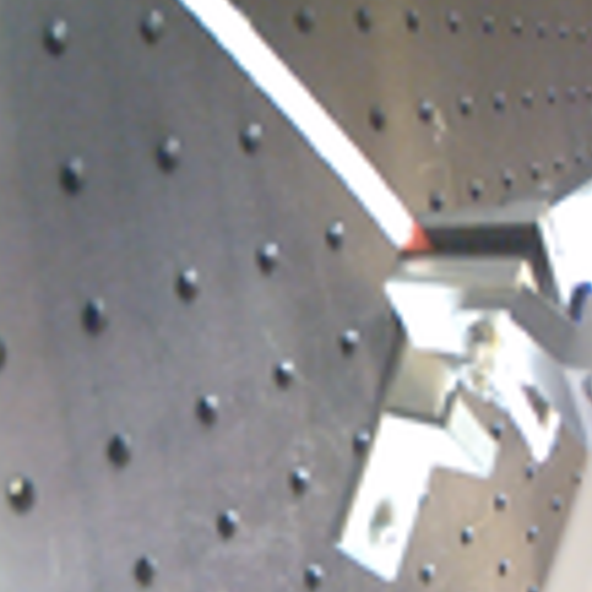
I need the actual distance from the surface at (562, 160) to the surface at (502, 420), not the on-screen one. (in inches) Approx. 4 inches
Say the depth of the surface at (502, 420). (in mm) Approx. 222 millimetres
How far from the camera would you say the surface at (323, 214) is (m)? Approx. 0.16 metres
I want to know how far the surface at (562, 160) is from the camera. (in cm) Approx. 26 centimetres
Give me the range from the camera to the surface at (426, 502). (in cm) Approx. 19 centimetres
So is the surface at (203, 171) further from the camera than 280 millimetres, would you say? Nope
